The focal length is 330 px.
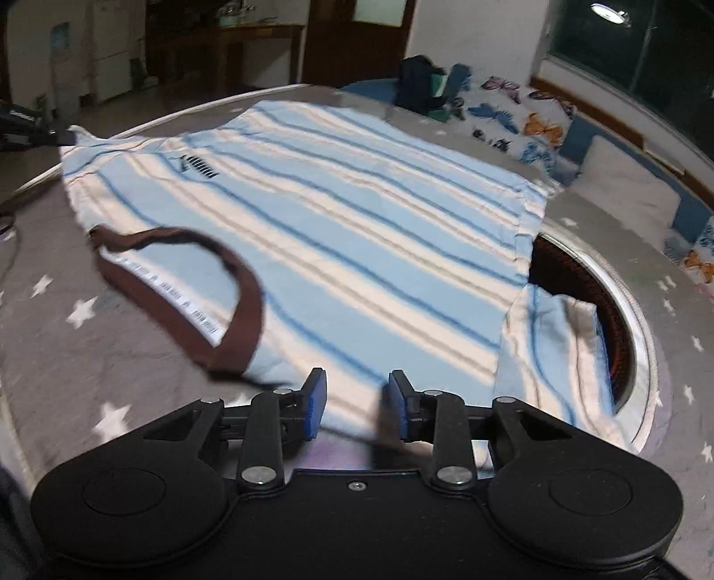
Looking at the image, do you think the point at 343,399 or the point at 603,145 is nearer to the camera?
the point at 343,399

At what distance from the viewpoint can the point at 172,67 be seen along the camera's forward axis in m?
1.98

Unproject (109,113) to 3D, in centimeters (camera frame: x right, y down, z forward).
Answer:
(-266.9, -198.0, 242.1)

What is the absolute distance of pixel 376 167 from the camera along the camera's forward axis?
337mm

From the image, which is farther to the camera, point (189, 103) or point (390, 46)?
point (189, 103)

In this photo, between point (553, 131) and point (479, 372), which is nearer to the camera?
point (479, 372)

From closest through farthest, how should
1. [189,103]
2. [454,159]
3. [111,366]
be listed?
[111,366]
[454,159]
[189,103]

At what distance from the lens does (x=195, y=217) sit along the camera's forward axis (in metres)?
0.24

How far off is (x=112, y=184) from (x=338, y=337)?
272mm

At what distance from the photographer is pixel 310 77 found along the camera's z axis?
2.29 meters

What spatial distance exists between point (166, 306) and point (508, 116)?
174.2cm

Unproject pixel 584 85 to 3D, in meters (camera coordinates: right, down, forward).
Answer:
(1.548, -1.457, 1.551)

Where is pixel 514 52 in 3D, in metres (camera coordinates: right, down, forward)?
(0.902, -1.418, 1.390)

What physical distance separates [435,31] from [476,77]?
1.711ft

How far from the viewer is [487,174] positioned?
382 mm

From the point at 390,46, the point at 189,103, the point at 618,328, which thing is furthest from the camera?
the point at 189,103

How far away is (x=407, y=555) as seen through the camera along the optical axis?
40 mm

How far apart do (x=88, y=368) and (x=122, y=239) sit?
0.11 m

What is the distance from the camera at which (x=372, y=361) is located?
178 millimetres

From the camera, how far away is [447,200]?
1.044ft

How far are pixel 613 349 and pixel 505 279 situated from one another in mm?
126

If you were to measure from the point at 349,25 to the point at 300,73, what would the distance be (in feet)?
1.91

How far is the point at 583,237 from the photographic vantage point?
353 millimetres
